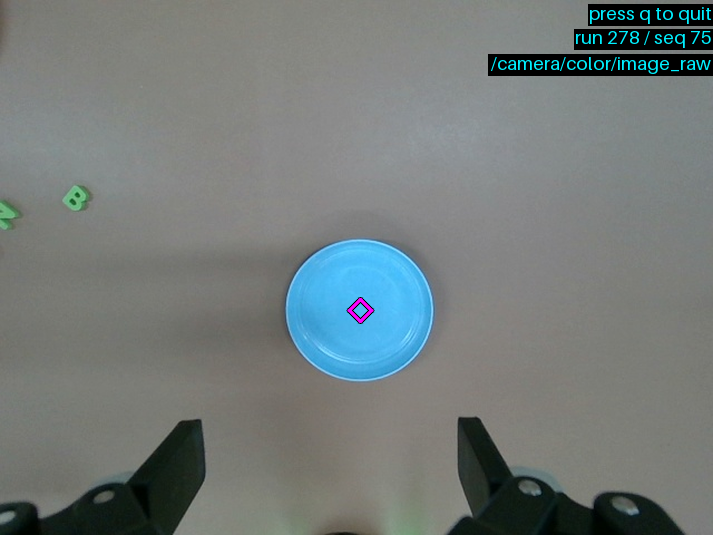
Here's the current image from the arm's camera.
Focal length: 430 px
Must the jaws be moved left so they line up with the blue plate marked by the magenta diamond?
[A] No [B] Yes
[A] No
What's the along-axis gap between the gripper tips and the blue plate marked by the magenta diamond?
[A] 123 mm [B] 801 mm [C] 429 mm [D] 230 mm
[C] 429 mm
